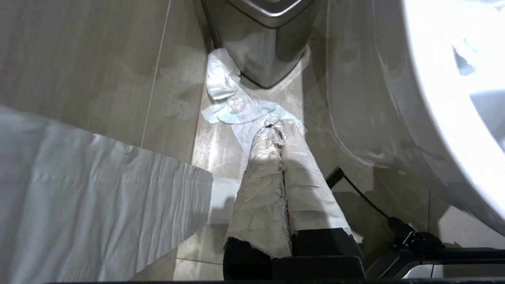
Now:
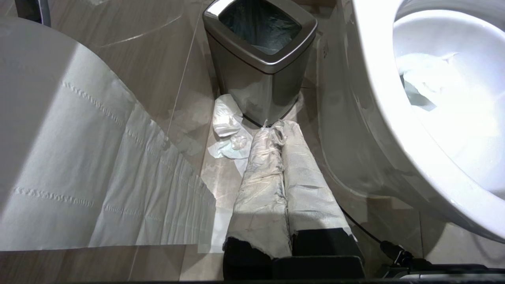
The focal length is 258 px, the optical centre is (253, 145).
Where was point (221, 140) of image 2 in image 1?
[216, 103]
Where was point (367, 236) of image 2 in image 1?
[372, 208]
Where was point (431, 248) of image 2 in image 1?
[438, 219]
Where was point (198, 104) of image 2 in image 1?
[189, 60]
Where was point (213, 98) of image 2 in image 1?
[205, 52]
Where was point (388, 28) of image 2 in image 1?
out of view
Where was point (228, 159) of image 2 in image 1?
[225, 125]
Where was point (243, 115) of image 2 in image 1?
[240, 73]
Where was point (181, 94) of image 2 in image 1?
[164, 53]
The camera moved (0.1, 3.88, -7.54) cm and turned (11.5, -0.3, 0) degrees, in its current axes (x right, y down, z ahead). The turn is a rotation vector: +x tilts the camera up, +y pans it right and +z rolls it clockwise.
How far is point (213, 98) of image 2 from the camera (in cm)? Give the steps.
In image 1: (205, 52)
Lens distortion: small
Without the rotation = (205, 52) rotated by (-11.5, 0.3, 0) degrees = (209, 107)
Shift in y = 107 − 98 = 9 px, too small to triangulate
Estimated depth ≈ 75.7 cm
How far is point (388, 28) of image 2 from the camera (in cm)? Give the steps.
In image 1: out of view, so can't triangulate
Estimated depth ≈ 37.0 cm
